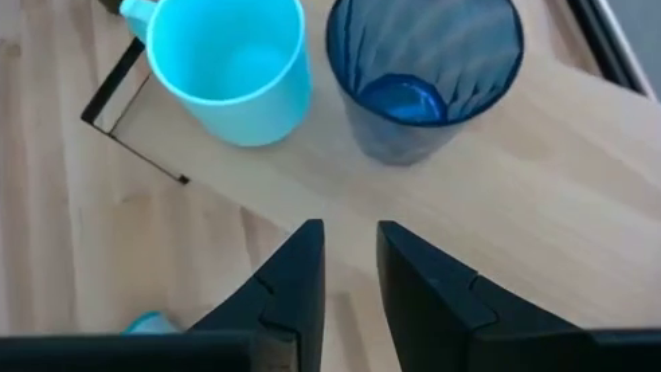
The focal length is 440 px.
> Pushing the teal mug leftward: does that bring it nearer the image centre?
(A) no
(B) yes
(A) no
> In a horizontally flipped, selfie-style version of this photo, is the teal mug on the left or right?
(A) right
(B) left
(A) right
